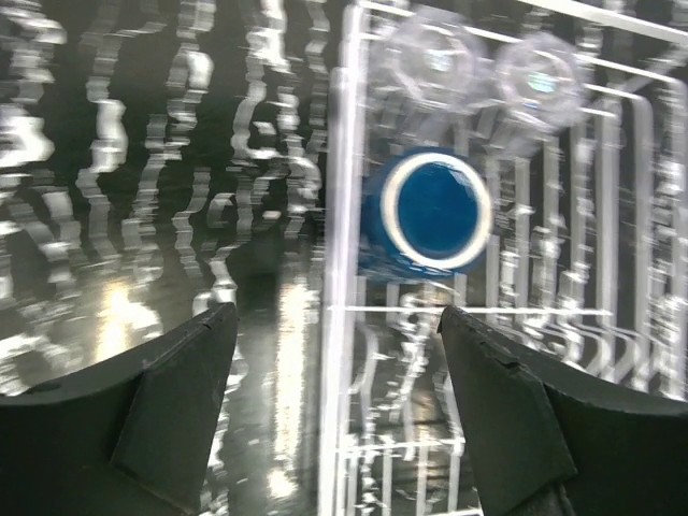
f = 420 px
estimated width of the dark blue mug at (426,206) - 3.2 inches
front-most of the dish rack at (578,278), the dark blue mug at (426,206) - the dark blue mug
